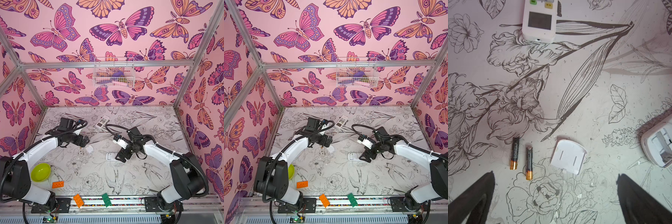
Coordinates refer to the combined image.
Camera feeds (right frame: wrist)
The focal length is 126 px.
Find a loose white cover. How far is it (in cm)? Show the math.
Pixel: (569, 157)
Edge pixels: (553, 150), (583, 161)
Span in pixels = sqrt((583 - 553)**2 + (161 - 150)**2) = 32 px
True span ~ 5.1 cm
Distance from the camera = focal length * true span / span in pixels = 126 * 5.1 / 32 = 20.1 cm
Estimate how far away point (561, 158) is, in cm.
19.7
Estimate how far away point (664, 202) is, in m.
0.211
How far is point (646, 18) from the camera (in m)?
0.253
